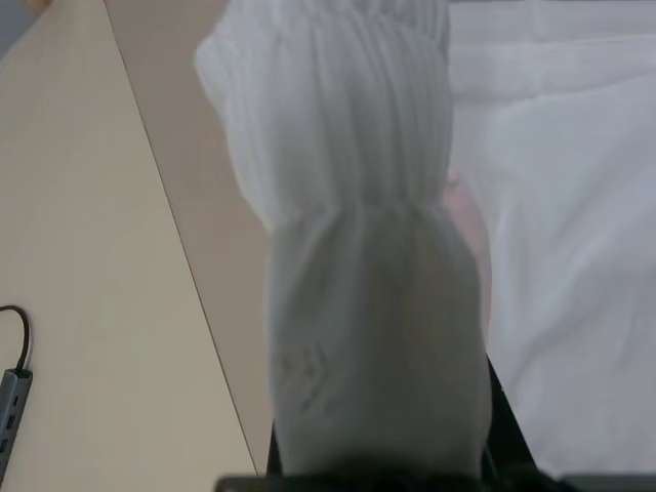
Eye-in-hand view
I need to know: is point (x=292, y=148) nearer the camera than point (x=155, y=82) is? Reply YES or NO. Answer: YES
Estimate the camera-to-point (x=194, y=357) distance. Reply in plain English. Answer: It's roughly 10.7 in from the lens.
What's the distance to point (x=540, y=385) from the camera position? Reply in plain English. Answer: Approximately 7.1 in.
